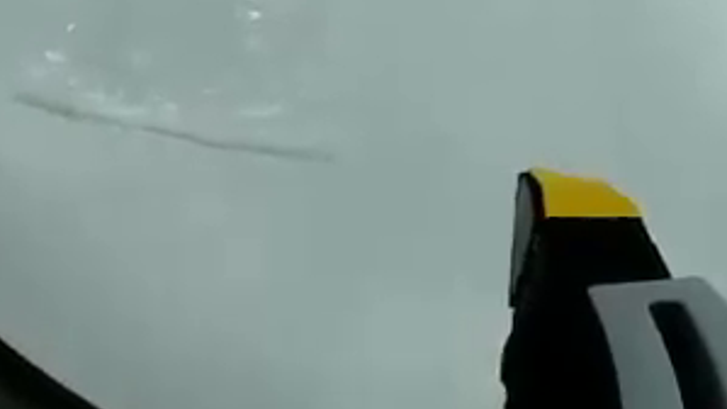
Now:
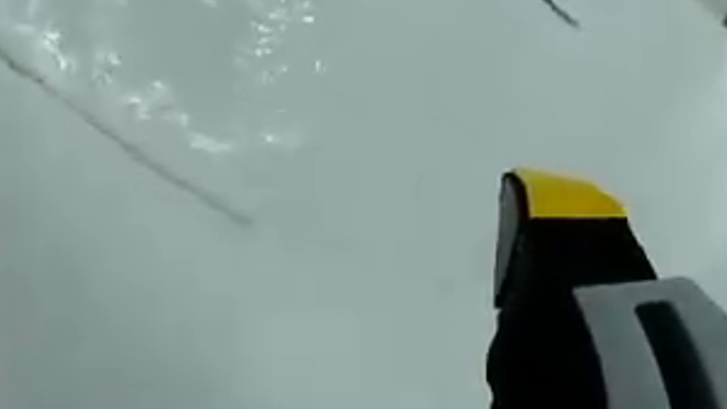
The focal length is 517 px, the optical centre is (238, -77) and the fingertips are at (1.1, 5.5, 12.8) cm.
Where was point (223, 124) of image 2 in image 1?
[262, 93]
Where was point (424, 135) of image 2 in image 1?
[434, 42]
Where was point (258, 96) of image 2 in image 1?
[281, 62]
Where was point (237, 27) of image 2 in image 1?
[238, 16]
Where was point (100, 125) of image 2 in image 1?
[163, 131]
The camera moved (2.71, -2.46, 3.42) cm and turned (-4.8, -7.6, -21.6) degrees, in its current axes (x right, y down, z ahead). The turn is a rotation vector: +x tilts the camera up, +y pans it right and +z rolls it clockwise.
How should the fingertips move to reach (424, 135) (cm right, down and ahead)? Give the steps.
Match in image 1: (434, 42)
Lens distortion: too large to triangulate
Depth by eye ~ 27.8 cm
Right of the camera ~ 11.2 cm
Down from the camera ~ 12.7 cm
From the fingertips = (right, down, depth) - fingertips = (11.2, 12.7, 27.8) - (1.1, 5.5, 12.8) = (10.1, 7.2, 15.0) cm
Between the fingers? no
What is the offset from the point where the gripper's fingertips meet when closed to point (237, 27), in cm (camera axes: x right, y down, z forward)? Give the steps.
Match in image 1: (238, 16)
Lens distortion: small
With the camera's turn undone = (238, 16) rotated by (4.8, 7.6, 21.6) degrees = (279, -21)
Shift in y = -21 - 27 = -48 px
Pixels from centre = -21 - (-77) = 56 px
Depth = (focal length * move down - pixels from centre * move ahead) / shift = (517 * (-2.46) - 56 * 3.42) / (-48) = (-1271.82 - 191.52) / (-48) = -1463.34 / (-48) = 30.5 cm
Right of the camera = (x - centre x) * depth / focal length = (237 - 238) * 30.5 / 517 = -0.1 cm
Down from the camera = (y - centre y) * depth / focal length = (27 - (-77)) * 30.5 / 517 = 6.1 cm
From the fingertips = (right, down, depth) - fingertips = (-0.1, 6.1, 30.5) - (1.1, 5.5, 12.8) = (-1.2, 0.6, 17.7) cm
Between the fingers? no
